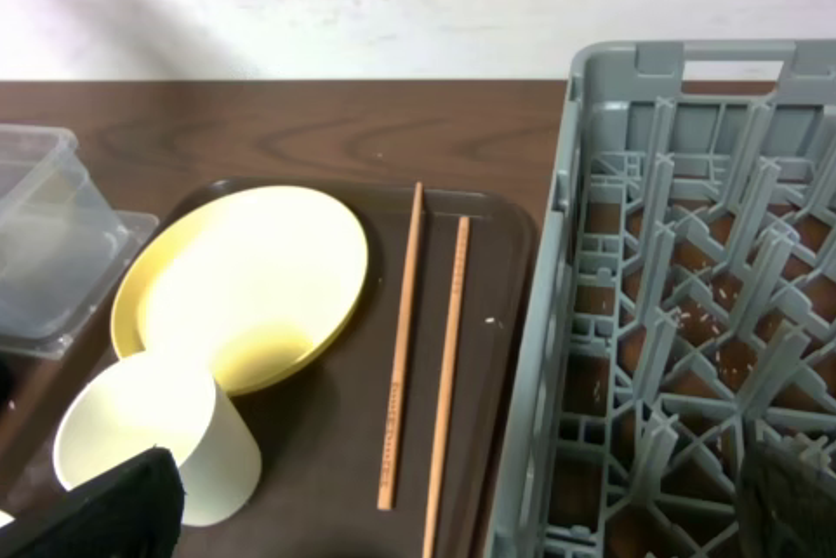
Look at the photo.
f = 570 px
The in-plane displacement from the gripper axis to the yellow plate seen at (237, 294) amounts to 15.5 centimetres left and 10.2 centimetres down.
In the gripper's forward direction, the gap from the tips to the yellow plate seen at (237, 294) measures 30.0 centimetres.
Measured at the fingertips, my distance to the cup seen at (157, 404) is 24.1 centimetres.
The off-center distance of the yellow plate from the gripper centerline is 15.5 centimetres left.
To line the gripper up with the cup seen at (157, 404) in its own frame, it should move 14.8 centimetres left and 10.0 centimetres down.
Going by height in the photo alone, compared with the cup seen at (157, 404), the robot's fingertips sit lower.
